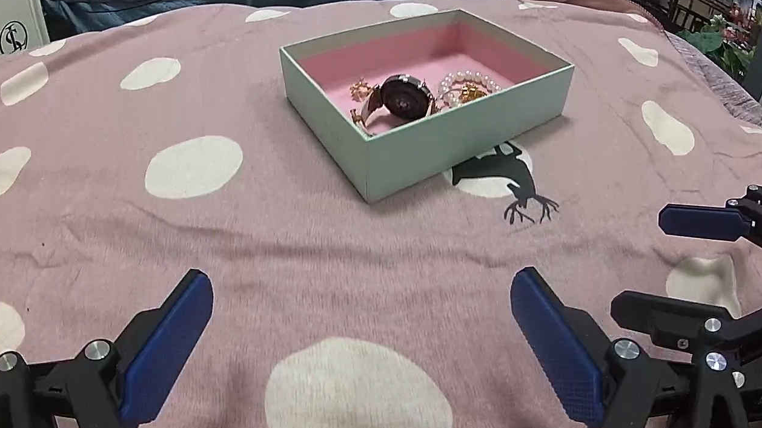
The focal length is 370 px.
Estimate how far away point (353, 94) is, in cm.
31.2
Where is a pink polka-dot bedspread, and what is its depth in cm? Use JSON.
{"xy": [361, 399], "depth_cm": 11.9}
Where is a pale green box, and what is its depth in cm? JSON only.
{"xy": [395, 159], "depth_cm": 21.2}
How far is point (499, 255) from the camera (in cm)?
18.5
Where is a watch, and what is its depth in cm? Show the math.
Position in the image: (406, 96)
Opposite edges: (361, 107), (430, 92)
Size in pixels = √((430 - 361)² + (107 - 92)²) = 71 px
Physical size ≈ 5.3 cm
Distance = focal length × physical size / size in pixels = 370 × 5.3 / 71 = 27.6 cm
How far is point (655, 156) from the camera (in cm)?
23.4
